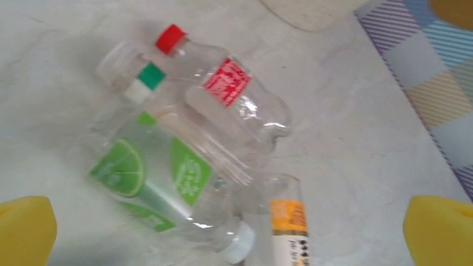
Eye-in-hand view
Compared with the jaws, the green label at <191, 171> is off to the left.
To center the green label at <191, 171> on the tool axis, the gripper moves 2.7 cm to the left and 10.2 cm down.
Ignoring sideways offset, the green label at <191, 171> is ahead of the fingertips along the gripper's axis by 13.8 cm.
